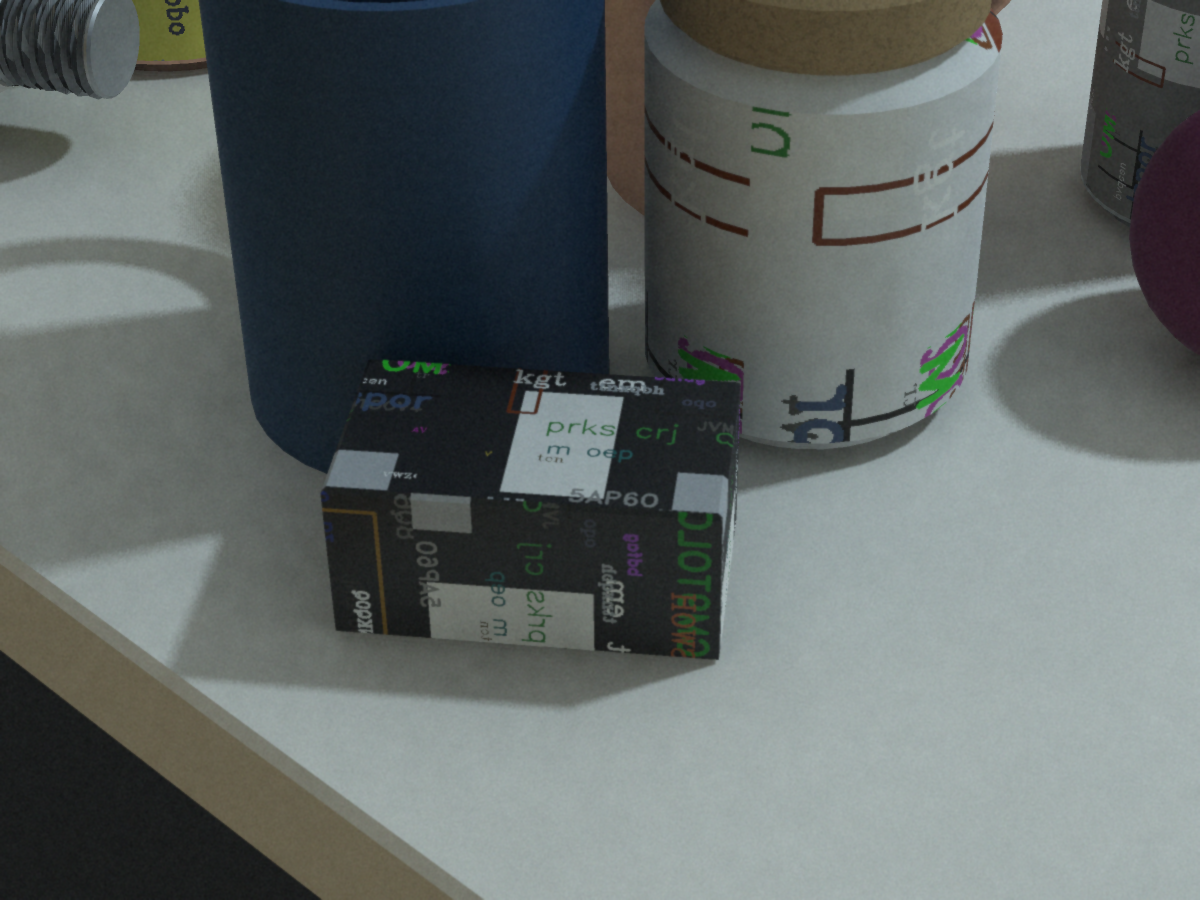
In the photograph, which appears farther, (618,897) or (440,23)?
(440,23)

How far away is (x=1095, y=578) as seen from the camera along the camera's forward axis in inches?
15.95

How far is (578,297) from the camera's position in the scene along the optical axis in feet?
1.385

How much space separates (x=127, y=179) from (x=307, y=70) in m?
0.155

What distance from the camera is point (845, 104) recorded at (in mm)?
386

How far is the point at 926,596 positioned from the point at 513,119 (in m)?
0.111

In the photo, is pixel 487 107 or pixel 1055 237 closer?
pixel 487 107

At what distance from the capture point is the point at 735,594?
403mm

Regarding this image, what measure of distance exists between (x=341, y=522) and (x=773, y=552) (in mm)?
82

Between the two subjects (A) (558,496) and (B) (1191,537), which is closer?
(A) (558,496)

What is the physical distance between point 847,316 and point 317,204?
0.097m

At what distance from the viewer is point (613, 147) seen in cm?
50.8

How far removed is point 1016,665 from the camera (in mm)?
387

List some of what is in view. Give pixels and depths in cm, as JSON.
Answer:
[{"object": "box", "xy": [535, 508], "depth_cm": 37.3}]

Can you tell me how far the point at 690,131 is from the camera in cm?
40.0

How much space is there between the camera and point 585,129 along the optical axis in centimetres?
40.4

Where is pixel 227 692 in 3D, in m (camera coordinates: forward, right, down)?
(0.385, -0.063, 0.041)

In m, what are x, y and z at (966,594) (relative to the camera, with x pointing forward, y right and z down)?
(0.402, 0.065, 0.026)
